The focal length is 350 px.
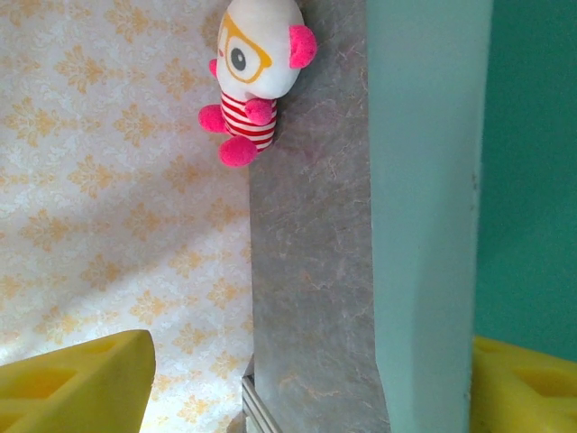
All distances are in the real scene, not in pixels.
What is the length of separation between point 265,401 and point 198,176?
1.260ft

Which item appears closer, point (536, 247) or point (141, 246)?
point (536, 247)

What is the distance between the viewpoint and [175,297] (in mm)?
579

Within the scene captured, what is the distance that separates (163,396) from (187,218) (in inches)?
12.43

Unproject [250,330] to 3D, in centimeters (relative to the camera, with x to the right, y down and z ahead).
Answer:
(-7.9, 22.1, 66.4)

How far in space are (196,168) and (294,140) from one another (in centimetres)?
20.8

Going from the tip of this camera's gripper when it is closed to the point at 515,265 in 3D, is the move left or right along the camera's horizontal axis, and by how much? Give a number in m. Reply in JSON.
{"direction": "right", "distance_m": 0.127}

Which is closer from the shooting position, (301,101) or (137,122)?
(301,101)

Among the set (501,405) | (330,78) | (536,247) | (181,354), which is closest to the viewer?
(501,405)

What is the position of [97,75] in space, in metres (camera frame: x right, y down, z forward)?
(-0.259, -0.184, 0.465)

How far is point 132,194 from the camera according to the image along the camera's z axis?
51.5 centimetres

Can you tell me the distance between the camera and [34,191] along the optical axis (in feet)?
1.497

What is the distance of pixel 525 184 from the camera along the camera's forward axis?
7.53 inches

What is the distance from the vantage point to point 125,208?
515 mm

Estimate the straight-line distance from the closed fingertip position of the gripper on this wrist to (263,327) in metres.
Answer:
0.486

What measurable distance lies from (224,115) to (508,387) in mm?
415

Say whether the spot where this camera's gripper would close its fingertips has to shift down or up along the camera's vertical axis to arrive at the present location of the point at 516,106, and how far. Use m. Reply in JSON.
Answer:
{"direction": "up", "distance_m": 0.094}

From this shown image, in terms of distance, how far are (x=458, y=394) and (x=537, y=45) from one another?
185 mm

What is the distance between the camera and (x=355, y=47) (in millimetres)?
305

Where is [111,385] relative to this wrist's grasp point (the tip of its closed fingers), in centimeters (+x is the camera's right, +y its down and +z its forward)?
(-3.8, 0.1, -2.1)

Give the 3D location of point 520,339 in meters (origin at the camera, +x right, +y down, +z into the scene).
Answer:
(0.130, 0.072, 0.198)

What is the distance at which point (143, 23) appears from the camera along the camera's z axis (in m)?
0.479

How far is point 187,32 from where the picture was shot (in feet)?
1.665

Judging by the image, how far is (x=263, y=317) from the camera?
55.2 centimetres

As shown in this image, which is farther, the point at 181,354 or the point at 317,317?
the point at 181,354

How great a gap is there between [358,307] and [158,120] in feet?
1.266

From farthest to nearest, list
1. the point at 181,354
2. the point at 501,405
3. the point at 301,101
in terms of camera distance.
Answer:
1. the point at 181,354
2. the point at 301,101
3. the point at 501,405
